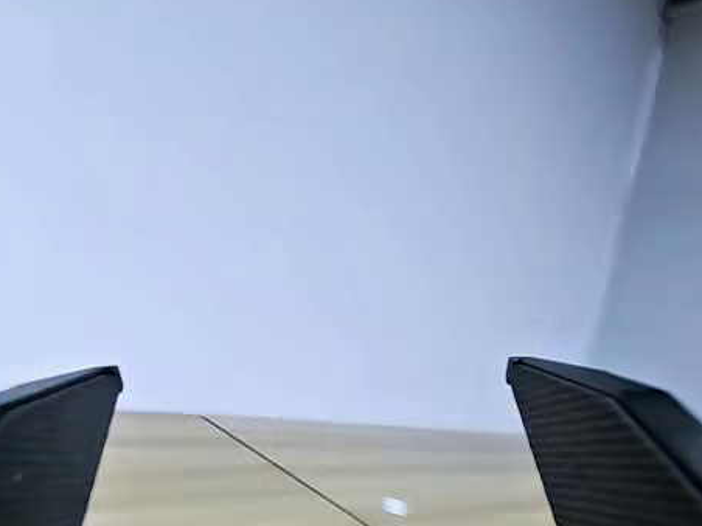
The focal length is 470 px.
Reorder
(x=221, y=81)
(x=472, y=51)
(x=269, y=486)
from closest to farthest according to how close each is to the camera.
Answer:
(x=269, y=486) → (x=221, y=81) → (x=472, y=51)

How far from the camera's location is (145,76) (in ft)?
1.706

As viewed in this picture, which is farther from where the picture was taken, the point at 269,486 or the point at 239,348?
the point at 239,348

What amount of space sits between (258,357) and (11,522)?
590 mm

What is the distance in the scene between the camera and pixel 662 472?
61 millimetres

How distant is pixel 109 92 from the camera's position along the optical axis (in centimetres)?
50.0

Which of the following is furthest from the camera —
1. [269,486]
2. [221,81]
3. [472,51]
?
[472,51]

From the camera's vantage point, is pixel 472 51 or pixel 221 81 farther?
pixel 472 51

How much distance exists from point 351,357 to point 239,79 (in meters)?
0.415

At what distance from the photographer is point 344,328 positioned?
2.333ft

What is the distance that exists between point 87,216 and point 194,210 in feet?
0.376

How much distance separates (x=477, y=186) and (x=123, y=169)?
1.902 feet

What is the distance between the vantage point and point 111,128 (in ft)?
1.652

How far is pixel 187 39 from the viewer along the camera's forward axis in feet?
1.787

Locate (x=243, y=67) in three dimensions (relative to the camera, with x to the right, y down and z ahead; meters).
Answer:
(-0.129, -0.230, 0.585)

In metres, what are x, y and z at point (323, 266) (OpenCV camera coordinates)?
(-0.040, 0.005, 0.678)

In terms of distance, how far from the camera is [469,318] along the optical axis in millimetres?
876

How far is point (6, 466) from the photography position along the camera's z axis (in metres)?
0.059

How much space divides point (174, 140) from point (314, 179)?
18.9cm

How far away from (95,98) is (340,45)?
32.7 centimetres

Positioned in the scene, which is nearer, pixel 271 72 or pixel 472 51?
pixel 271 72

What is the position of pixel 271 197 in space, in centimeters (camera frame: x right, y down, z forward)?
(-10.4, -8.3, 61.8)

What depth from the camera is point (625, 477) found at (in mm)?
66
